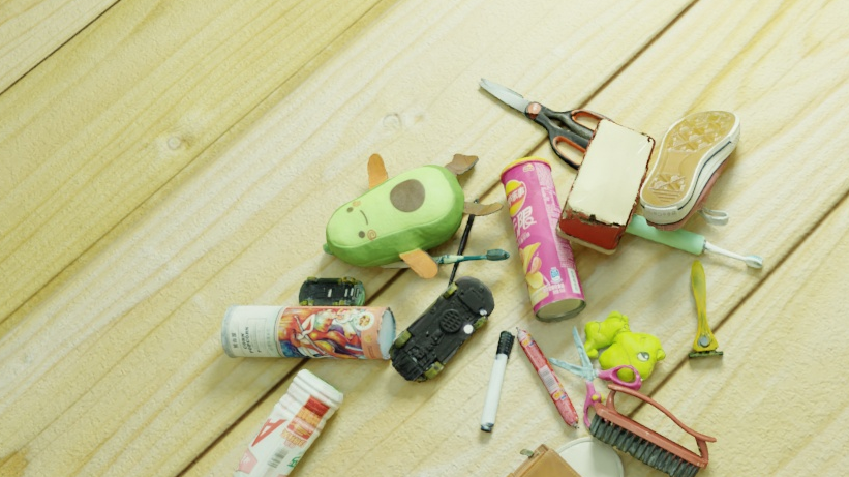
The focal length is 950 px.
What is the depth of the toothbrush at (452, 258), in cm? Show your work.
Edges: (382, 265), (509, 255)
Physical size across the view ≈ 17.0 cm
Size in the image = √((509 − 382)² + (265 − 255)²) = 127 px
Depth = focal length × physical size / size in the image = 950 × 17.0 / 127 = 127.2 cm
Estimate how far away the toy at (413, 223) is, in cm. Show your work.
Edges: (336, 210), (501, 208)
Physical size across the view ≈ 22.2 cm
Size in the image = √((501 − 336)² + (210 − 208)²) = 165 px
Depth = focal length × physical size / size in the image = 950 × 22.2 / 165 = 127.8 cm
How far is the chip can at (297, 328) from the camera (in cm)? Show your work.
Edges: (221, 332), (395, 333)
Physical size across the view ≈ 22.7 cm
Size in the image = √((395 − 221)² + (333 − 332)²) = 174 px
Depth = focal length × physical size / size in the image = 950 × 22.7 / 174 = 123.9 cm
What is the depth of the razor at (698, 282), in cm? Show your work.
Edges: (699, 260), (699, 358)
Physical size across the view ≈ 12.3 cm
Size in the image = 358 − 260 = 98 px
Depth = focal length × physical size / size in the image = 950 × 12.3 / 98 = 119.2 cm
